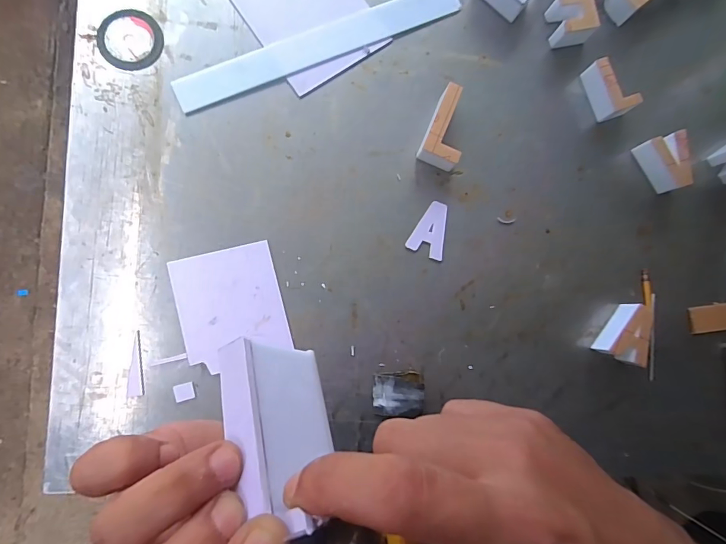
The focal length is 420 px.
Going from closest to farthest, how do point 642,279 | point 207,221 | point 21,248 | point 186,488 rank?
1. point 186,488
2. point 207,221
3. point 642,279
4. point 21,248

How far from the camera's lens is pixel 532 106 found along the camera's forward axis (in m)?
0.668

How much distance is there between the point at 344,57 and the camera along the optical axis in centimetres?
63.9

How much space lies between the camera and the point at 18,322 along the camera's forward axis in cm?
131.6

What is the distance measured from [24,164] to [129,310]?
44.85 inches

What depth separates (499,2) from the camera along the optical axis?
2.188ft

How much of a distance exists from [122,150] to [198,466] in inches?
23.23

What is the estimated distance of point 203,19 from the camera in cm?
62.7

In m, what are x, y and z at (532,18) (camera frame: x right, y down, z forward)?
(0.281, -0.420, 0.695)

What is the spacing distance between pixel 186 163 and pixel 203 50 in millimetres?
175

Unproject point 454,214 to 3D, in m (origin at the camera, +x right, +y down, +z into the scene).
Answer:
(0.139, -0.088, 0.637)

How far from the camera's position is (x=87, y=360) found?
1.867ft

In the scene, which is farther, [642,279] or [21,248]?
[21,248]

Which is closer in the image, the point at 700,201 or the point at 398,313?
the point at 398,313

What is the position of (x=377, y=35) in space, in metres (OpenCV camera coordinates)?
(0.022, -0.366, 0.649)

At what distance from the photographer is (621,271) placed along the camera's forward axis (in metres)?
0.664

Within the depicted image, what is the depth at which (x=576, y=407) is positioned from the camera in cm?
62.3

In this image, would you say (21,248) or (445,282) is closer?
(445,282)

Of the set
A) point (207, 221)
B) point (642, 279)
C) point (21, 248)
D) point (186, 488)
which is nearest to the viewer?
point (186, 488)

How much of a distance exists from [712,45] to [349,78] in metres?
0.689

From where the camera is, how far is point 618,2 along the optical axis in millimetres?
691

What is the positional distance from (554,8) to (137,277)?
752 mm

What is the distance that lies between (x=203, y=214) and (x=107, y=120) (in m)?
0.191
